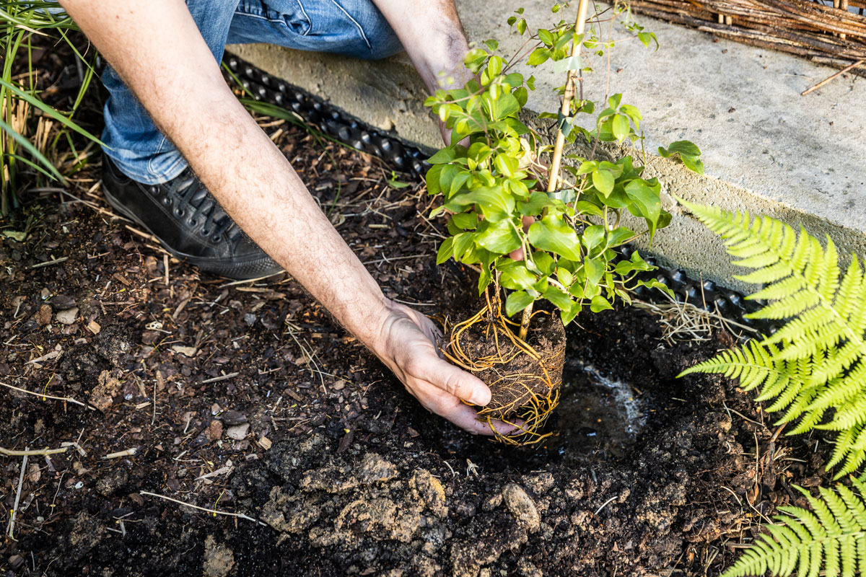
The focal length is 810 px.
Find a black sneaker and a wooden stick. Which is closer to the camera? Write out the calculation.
Black sneaker: pixel (187, 223), depth ≈ 99.2 cm
Wooden stick: pixel (202, 508), depth ≈ 78.6 cm
Compare the depths: 78.6 < 99.2
Closer: wooden stick
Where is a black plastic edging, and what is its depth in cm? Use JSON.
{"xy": [420, 168], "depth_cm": 109.3}
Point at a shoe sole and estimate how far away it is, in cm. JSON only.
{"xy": [168, 248], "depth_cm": 100.4}
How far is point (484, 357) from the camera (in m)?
0.801
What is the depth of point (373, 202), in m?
1.080
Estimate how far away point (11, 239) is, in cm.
98.1
